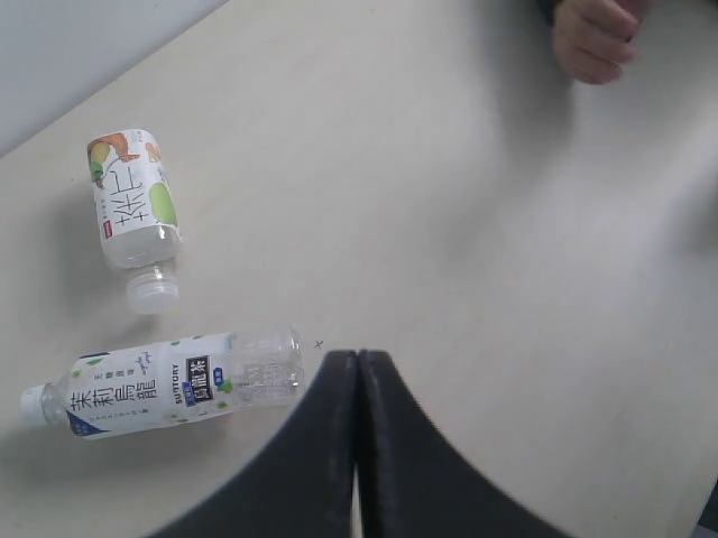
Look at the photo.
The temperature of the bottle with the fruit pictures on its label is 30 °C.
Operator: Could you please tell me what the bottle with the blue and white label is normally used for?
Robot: Holding a drink
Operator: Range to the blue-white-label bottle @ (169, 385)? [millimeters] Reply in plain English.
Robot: It's roughly 402 mm from the lens.
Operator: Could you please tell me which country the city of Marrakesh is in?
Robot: Morocco
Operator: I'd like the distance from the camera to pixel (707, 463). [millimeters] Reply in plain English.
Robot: Maybe 445 mm.
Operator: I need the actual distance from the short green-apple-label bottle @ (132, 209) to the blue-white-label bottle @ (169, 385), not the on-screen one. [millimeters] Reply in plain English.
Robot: roughly 160 mm
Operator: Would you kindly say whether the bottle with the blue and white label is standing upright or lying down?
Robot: It is lying down on its side.
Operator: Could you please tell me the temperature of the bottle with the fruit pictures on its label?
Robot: The bottle's temperature is 30 °C.
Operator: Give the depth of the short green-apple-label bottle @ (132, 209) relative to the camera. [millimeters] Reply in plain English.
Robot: I'd estimate 473 mm.
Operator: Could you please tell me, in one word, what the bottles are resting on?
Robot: Table
